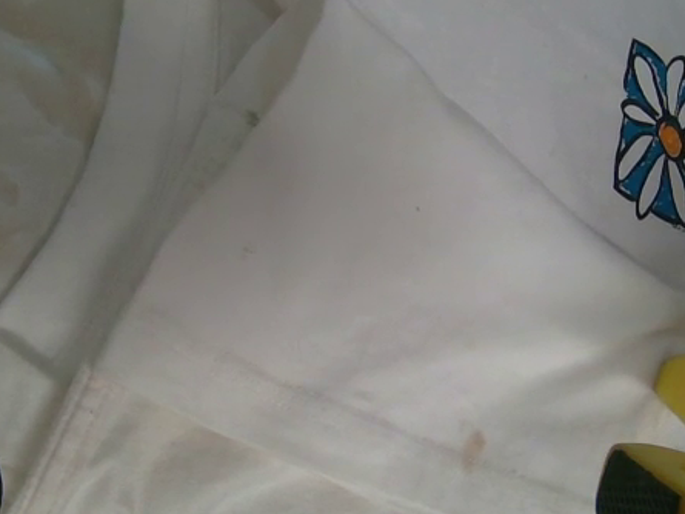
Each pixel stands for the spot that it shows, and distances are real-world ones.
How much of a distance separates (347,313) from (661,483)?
130 millimetres

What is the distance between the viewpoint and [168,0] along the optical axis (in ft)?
0.605

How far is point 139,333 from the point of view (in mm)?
173

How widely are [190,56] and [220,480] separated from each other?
0.132 m

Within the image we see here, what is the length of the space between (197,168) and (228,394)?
0.070 meters

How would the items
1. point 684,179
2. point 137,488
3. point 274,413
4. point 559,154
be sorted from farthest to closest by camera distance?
point 684,179 → point 559,154 → point 274,413 → point 137,488

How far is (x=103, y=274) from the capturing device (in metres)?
0.169

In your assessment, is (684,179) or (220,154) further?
(684,179)

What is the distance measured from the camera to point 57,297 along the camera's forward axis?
0.163m

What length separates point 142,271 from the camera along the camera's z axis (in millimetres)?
175

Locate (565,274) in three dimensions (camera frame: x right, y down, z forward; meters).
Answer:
(0.090, 0.007, 0.253)

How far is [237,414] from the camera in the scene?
0.185m

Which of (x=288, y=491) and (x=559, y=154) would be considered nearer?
(x=288, y=491)

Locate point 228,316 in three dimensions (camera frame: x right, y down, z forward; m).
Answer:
(-0.035, 0.018, 0.186)

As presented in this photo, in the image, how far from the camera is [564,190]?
0.259 metres

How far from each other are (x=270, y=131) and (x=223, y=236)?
0.039 meters

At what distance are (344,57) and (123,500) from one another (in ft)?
0.524

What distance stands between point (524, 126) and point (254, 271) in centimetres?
13.1

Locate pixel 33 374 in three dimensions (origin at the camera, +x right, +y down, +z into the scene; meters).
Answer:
(-0.084, 0.032, 0.159)

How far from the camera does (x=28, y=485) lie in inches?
6.14

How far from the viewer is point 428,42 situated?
0.759 ft

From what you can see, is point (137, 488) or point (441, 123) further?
point (441, 123)

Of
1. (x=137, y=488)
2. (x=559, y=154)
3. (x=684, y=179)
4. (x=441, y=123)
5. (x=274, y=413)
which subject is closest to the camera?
(x=137, y=488)
